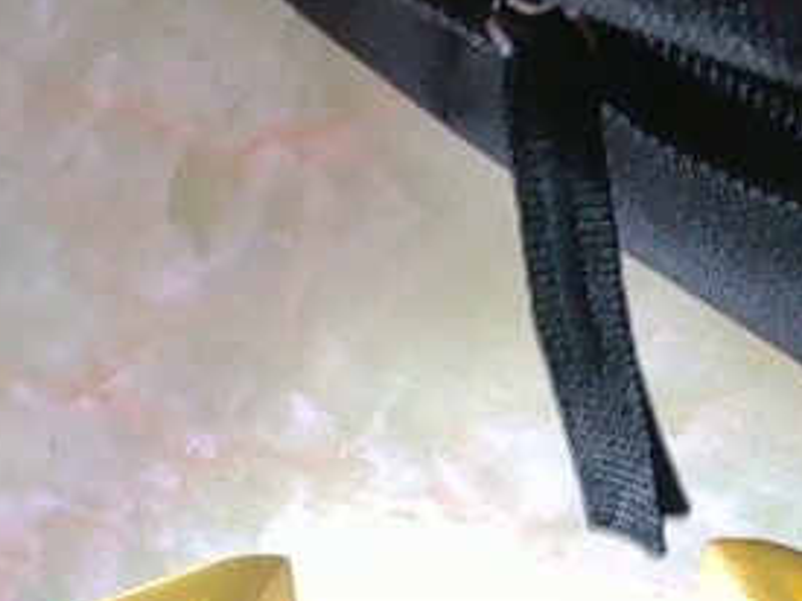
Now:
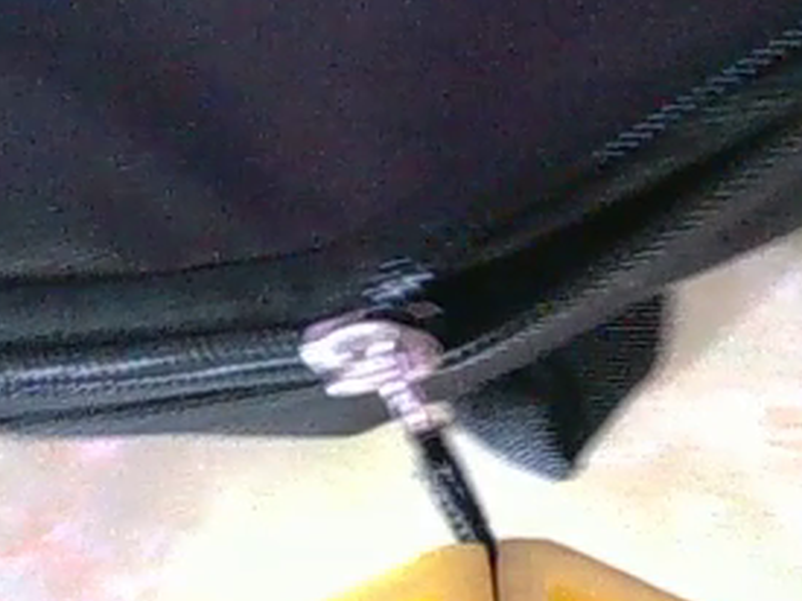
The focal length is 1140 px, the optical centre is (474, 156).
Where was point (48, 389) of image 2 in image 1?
moved
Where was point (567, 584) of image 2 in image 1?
on the gripper
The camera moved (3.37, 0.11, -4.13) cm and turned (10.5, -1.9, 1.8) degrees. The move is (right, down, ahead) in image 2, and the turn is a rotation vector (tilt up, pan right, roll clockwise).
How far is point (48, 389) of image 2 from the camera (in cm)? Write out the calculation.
Same point in image 1: it moved, so can't triangulate
Depth ≈ 13.8 cm
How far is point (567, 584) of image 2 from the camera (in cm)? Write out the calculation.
Same point in image 1: it moves with the camera, so can't triangulate
Depth ≈ 8.3 cm
